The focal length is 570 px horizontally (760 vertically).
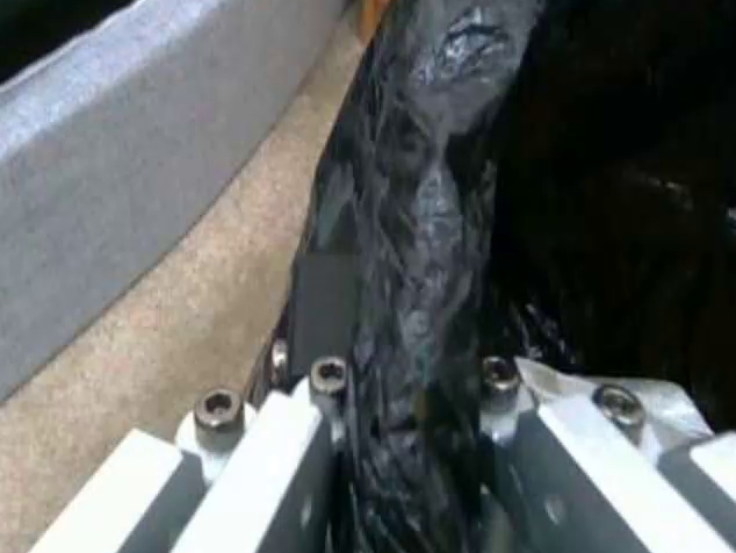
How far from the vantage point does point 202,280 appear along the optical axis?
21.41 inches

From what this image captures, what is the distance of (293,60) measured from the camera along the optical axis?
641 mm

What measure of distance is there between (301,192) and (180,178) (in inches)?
5.63

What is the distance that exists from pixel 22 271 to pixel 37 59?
0.12 meters

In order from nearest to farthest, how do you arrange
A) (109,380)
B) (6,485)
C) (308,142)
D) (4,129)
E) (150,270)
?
1. (4,129)
2. (6,485)
3. (109,380)
4. (150,270)
5. (308,142)

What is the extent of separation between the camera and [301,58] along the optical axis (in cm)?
65.9

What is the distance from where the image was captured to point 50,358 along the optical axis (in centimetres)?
47.7

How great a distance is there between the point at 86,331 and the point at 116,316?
0.03 metres

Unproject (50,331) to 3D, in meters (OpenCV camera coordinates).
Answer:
(-0.269, 0.035, 0.462)

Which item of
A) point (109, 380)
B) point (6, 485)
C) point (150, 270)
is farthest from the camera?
point (150, 270)

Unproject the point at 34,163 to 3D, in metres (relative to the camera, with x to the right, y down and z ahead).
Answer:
(-0.234, -0.059, 0.377)

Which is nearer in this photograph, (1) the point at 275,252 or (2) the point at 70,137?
(2) the point at 70,137

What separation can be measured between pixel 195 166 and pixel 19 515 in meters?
0.26

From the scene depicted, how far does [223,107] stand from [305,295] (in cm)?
46.1

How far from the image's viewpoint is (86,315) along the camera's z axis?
0.49m

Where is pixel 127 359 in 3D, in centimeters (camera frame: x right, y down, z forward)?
(-21.4, 5.5, 49.1)

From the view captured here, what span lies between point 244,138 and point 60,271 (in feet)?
0.72

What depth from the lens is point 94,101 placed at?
1.311ft

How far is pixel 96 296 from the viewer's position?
0.49 m

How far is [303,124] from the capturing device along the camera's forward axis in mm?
671

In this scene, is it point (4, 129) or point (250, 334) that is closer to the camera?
point (4, 129)

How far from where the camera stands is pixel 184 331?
1.686 ft

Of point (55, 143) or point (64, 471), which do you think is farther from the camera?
point (64, 471)
